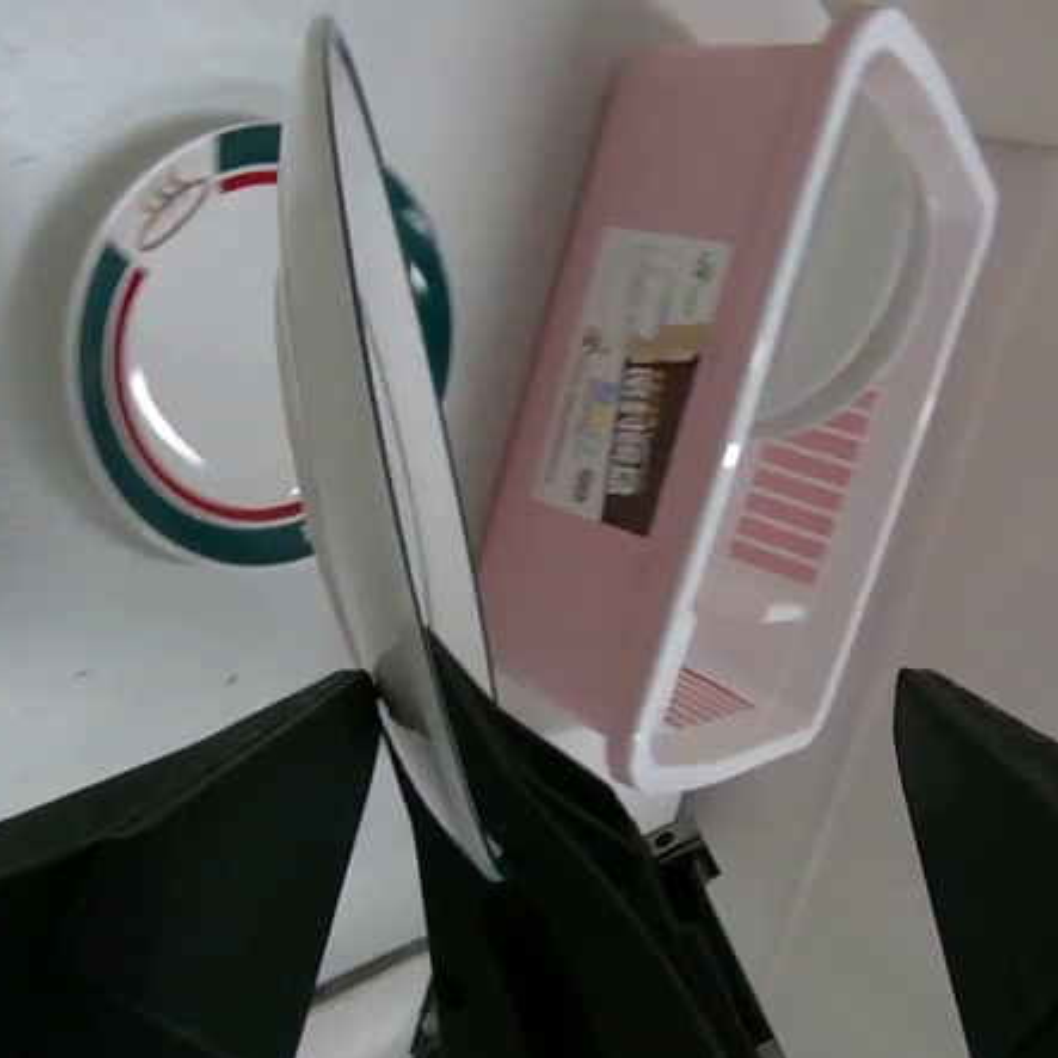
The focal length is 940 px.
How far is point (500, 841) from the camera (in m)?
0.205
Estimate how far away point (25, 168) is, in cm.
29.0
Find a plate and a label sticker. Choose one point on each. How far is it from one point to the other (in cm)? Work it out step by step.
Plate: at (173, 357), depth: about 34.7 cm
Label sticker: at (655, 285), depth: about 47.5 cm
Offset across the image: about 19.1 cm
Depth offset = 47.5 - 34.7 = 12.8 cm
Total distance = sqrt(offset across the image^2 + depth offset^2) = sqrt(19.1^2 + 12.8^2) = 23.0 cm
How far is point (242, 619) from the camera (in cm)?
41.8
